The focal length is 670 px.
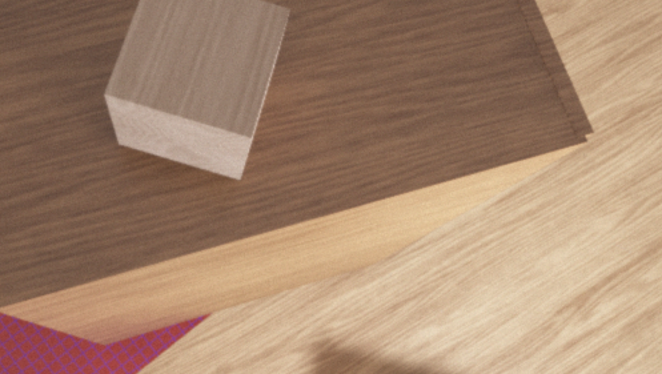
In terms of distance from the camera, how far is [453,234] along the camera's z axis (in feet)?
2.550

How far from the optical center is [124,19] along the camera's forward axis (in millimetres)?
324

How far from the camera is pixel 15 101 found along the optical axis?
11.87 inches

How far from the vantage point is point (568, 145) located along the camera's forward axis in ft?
1.164

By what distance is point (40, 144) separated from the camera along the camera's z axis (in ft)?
0.980

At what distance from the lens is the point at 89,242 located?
0.292m

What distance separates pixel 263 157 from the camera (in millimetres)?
319

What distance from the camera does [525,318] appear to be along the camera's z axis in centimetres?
76.8

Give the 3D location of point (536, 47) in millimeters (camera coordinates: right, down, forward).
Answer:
(107, -74, 367)

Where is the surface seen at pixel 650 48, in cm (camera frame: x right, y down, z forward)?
(40.3, -17.7, 90.0)

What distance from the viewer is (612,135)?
0.854m
